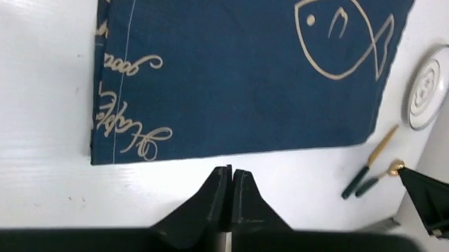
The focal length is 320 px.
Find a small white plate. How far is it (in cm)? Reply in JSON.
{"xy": [434, 73], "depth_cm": 65.9}
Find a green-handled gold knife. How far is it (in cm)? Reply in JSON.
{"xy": [375, 153], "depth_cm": 63.0}
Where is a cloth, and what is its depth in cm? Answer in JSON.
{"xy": [242, 48], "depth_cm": 32.9}
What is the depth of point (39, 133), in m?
0.241
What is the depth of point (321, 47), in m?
0.404
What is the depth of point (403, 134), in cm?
68.1
